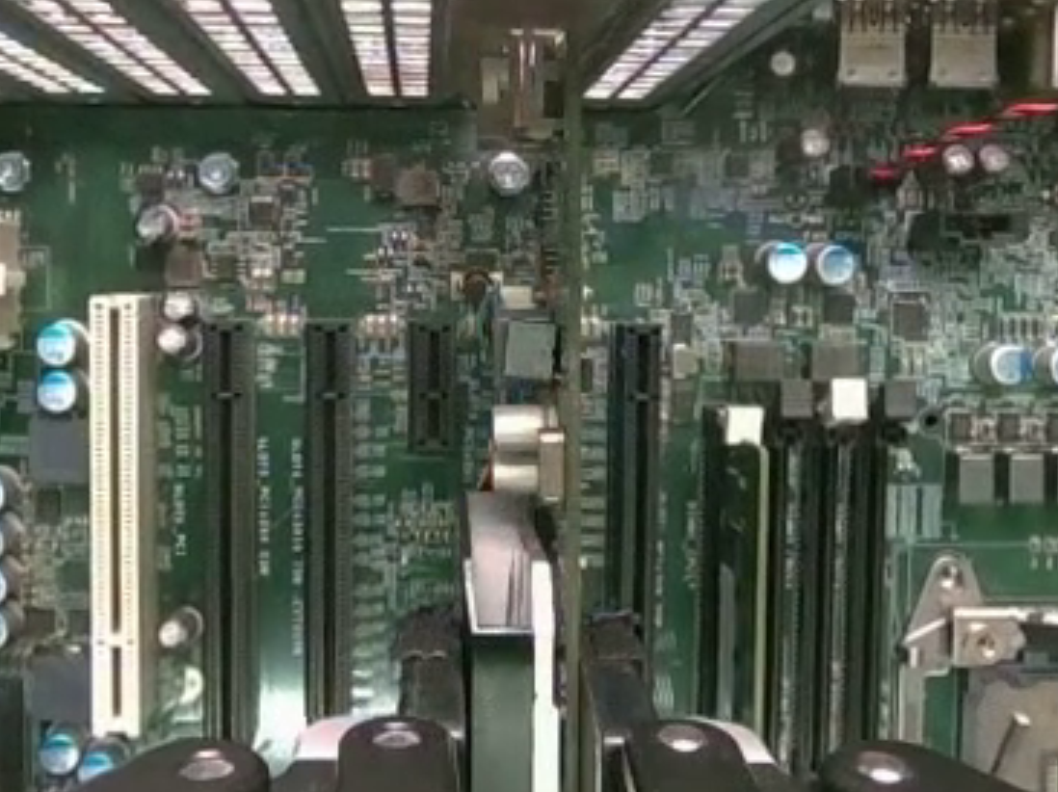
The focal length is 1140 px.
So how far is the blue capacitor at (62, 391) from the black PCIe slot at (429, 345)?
3 inches.
